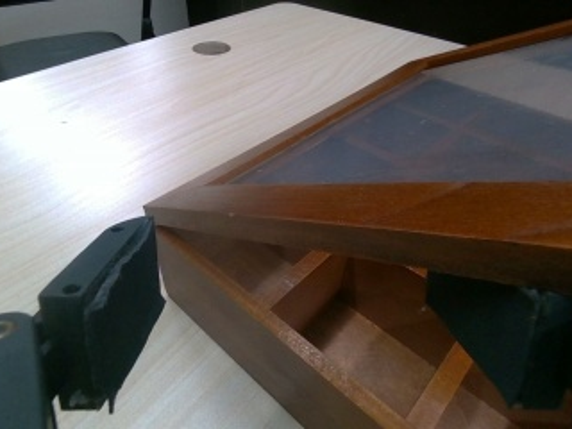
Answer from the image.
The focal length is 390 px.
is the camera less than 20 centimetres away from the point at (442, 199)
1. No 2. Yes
2
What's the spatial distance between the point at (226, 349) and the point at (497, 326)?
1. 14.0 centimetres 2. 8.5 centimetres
1
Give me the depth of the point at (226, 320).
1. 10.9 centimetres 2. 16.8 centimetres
2
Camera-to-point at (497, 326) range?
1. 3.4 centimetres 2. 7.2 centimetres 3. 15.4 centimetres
2
